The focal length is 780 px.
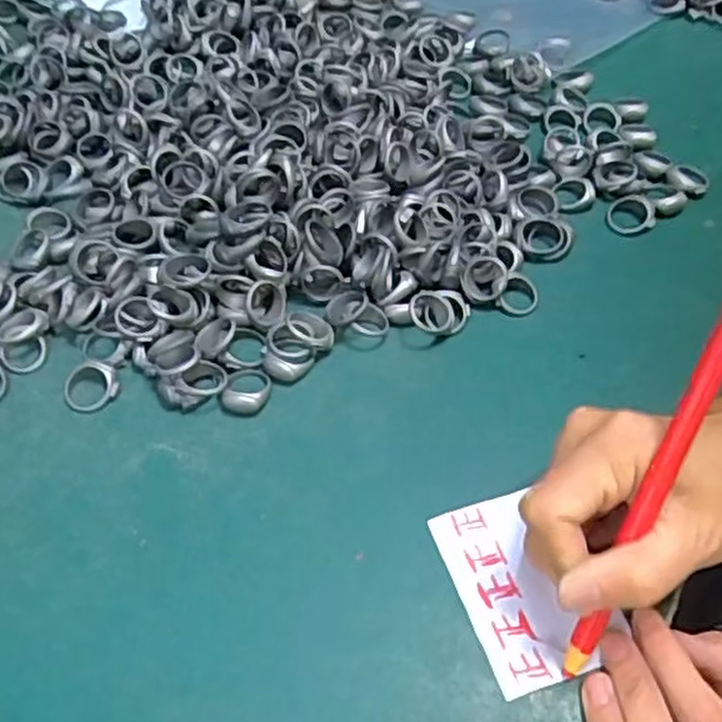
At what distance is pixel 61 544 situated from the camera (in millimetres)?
303

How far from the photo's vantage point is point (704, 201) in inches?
16.75

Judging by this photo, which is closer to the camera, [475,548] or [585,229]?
[475,548]

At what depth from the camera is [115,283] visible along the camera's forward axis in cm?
37.3

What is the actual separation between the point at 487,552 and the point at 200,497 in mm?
117

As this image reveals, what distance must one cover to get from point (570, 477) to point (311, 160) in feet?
0.803

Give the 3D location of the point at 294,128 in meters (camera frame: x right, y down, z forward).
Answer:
(-0.036, -0.125, 0.425)

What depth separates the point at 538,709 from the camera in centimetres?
26.5

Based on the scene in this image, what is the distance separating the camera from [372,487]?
31.8 centimetres

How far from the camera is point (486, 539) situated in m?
0.303

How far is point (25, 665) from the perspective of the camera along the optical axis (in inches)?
10.86

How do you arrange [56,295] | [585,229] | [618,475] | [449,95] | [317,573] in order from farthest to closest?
[449,95]
[585,229]
[56,295]
[317,573]
[618,475]

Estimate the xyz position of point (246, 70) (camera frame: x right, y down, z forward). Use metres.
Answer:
(-0.069, -0.176, 0.479)

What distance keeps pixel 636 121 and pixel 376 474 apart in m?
0.283

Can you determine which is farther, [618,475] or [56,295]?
[56,295]

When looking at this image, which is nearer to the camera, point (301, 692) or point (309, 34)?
point (301, 692)

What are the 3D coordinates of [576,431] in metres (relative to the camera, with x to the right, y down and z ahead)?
(0.075, 0.025, 0.270)

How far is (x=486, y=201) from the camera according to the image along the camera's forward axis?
414 millimetres

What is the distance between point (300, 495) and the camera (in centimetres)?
31.5

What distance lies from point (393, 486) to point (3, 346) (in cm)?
19.1

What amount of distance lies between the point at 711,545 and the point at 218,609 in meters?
0.174

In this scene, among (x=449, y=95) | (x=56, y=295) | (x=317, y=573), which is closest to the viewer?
(x=317, y=573)

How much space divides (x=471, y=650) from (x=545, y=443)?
95 mm
